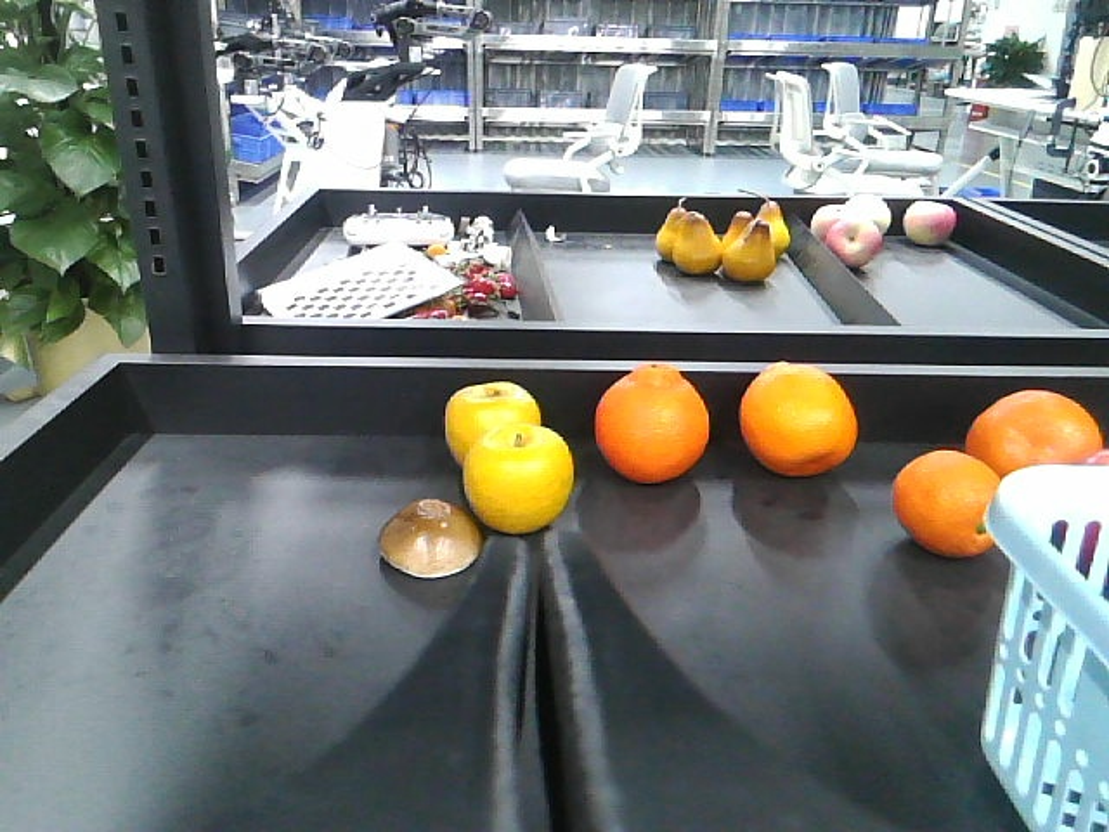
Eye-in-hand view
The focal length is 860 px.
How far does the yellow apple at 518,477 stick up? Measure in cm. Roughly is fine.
6 cm
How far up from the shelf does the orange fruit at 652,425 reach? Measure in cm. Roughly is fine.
8 cm
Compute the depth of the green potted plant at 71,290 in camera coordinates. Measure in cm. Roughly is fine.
194 cm
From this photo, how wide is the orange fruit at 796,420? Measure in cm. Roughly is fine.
9 cm
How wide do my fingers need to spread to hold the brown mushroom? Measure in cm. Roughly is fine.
7 cm
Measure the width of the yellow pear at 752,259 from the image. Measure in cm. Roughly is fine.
8 cm
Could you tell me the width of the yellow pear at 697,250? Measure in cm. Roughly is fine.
7 cm
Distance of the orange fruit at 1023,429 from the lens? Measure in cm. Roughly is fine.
65 cm
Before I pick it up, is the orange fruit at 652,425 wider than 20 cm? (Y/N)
N
